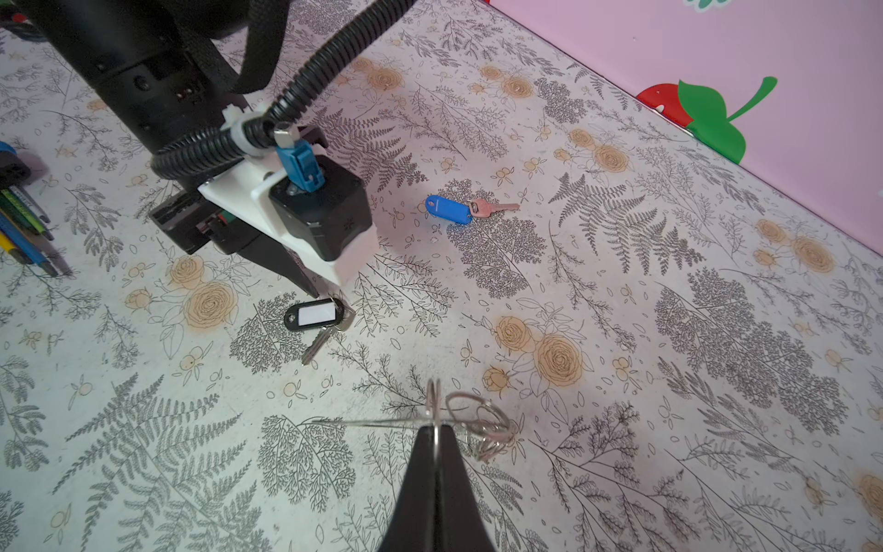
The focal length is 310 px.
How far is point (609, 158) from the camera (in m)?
0.359
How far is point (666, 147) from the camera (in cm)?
37.3
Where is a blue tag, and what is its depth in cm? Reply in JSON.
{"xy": [443, 208], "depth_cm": 29.9}
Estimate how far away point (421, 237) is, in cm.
29.6
